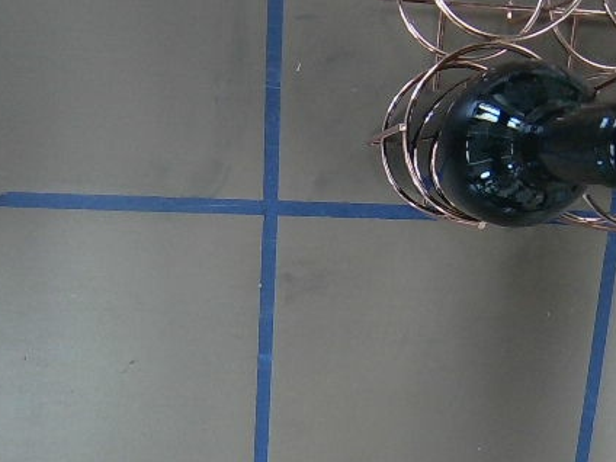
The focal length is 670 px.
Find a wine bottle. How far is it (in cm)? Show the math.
Pixel: (528, 137)
Edges: (530, 63), (577, 198)
Size in pixels = √((577 - 530)² + (198 - 63)²) = 143 px
Real size ≈ 6.0 cm
Depth = focal length · real size / size in pixels = 670 · 6.0 / 143 = 28.1 cm
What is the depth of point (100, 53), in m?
0.42
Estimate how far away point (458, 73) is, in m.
0.43
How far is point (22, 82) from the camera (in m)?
0.42
